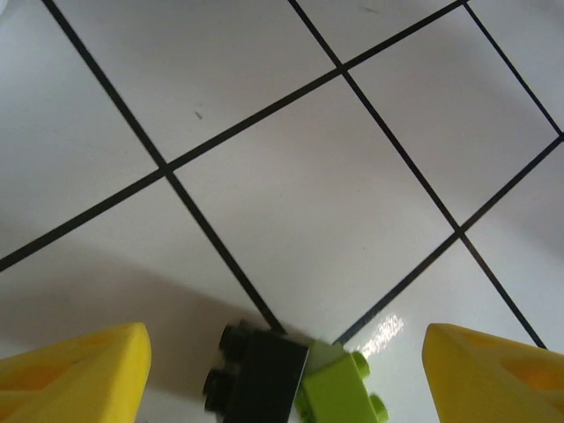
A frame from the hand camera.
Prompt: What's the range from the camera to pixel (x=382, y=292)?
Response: 15.5 centimeters.

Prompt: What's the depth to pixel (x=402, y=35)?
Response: 18.8 centimeters.

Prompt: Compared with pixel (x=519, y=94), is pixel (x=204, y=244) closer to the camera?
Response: Yes.

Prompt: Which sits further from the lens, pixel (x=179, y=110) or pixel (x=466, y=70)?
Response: Pixel (x=466, y=70).

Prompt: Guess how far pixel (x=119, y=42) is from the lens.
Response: 14.8 centimeters.

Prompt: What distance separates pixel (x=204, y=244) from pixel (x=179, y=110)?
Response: 5.8 centimeters.

